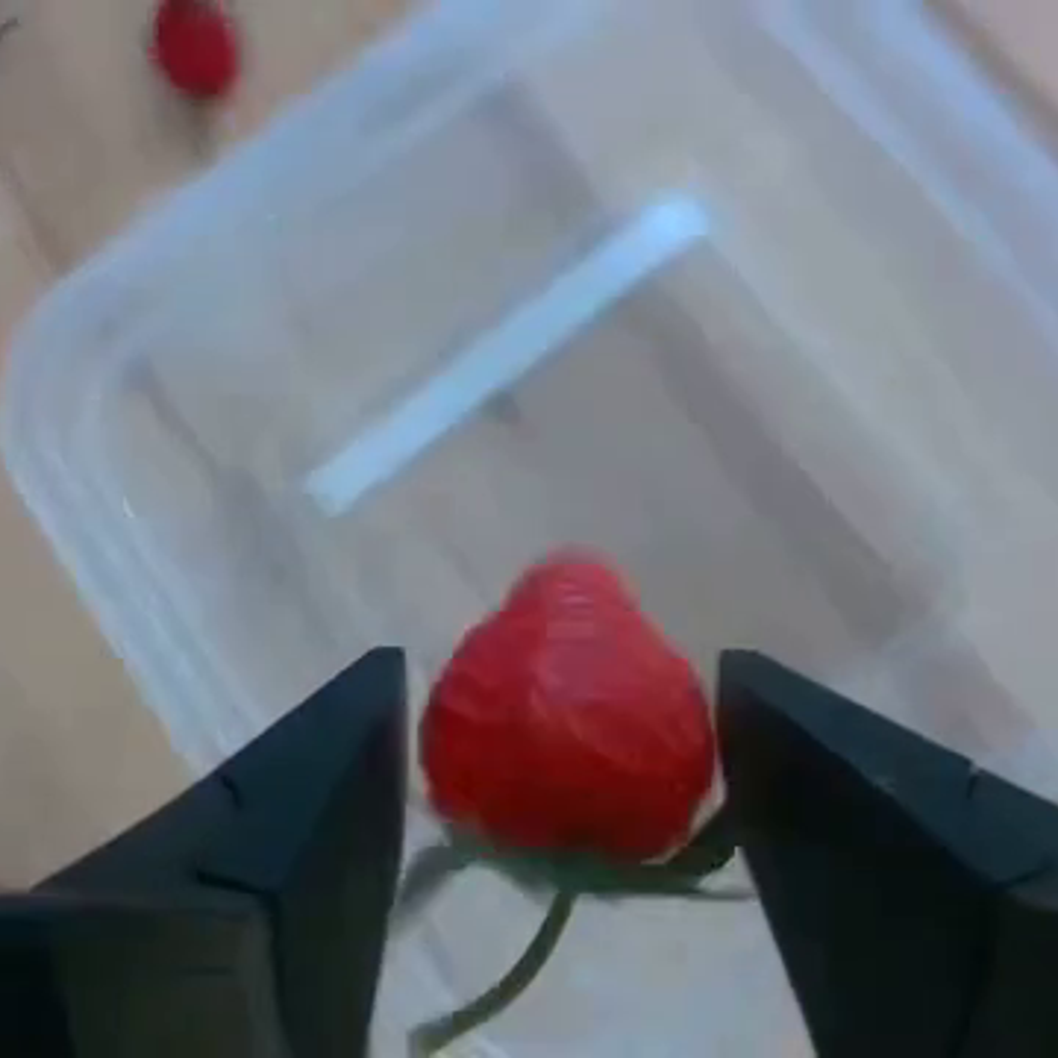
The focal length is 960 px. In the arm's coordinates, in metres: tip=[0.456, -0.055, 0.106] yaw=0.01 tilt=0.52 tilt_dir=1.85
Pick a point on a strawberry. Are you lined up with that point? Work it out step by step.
Strawberry: at (568, 715)
Spot straight below the gripper: (588, 695)
Gap right in the image ~ -0.001 m
Gap up in the image ~ -0.001 m
Image right, in the arm's axes = (cos(yaw), sin(yaw)) = (cos(0.01), sin(0.01)) = (1.000, 0.010)
Image up, in the arm's axes = (-sin(yaw), cos(yaw)) = (-0.010, 1.000)
Move = gap right * image right + gap up * image up = -0.001 * (1.000, 0.010) + (-0.001) * (-0.010, 1.000) = (-0.001, -0.001) m
New position = tip + move = (0.456, -0.055) + (-0.001, -0.001) = (0.455, -0.056) m
Distance to move = sqrt((-0.001)**2 + (-0.001)**2) = 0.001 m
Lined up (within 0.02 m)? 0.001 < 0.02, so yes
